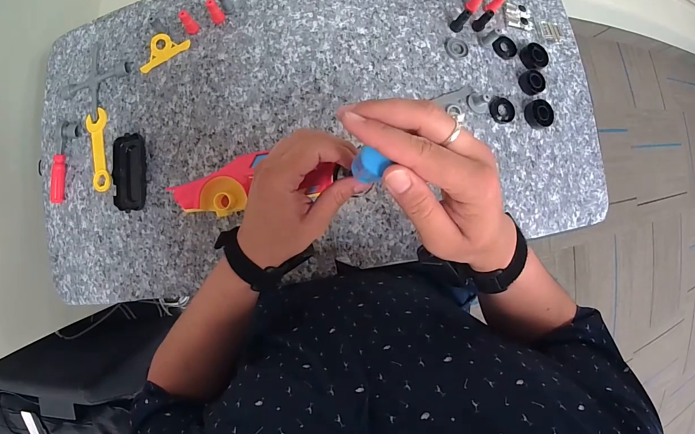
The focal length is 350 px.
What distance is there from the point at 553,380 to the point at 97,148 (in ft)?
2.097

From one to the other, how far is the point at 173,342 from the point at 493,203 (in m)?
0.344

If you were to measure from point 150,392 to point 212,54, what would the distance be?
1.517 feet

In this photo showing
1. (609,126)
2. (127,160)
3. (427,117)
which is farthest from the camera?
(609,126)

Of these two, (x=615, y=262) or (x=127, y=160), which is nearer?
(x=127, y=160)

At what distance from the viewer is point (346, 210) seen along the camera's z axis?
1.543ft

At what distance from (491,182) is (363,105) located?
0.320 feet

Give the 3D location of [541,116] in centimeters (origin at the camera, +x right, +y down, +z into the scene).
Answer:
(30.5, -16.0, 46.9)

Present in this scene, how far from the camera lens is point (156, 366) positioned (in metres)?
0.334

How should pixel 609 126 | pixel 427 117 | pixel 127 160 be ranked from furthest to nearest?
pixel 609 126, pixel 127 160, pixel 427 117

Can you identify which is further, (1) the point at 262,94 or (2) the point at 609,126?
(2) the point at 609,126

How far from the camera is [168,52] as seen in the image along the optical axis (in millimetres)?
436

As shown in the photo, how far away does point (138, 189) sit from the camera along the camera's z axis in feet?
1.427

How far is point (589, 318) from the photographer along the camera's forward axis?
1.109 ft

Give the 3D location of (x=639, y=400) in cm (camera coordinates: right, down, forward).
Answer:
(25.7, 16.3, 19.1)

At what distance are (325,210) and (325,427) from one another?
0.600 feet

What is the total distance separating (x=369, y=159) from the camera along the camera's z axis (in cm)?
22.0

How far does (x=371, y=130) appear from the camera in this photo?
0.207 m

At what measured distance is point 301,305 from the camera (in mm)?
396

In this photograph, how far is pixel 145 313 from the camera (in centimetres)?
102.8

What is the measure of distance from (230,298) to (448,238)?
0.728 ft

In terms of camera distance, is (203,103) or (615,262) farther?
(615,262)

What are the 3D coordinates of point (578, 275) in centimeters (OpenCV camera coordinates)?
(97.5, 24.6, 121.7)
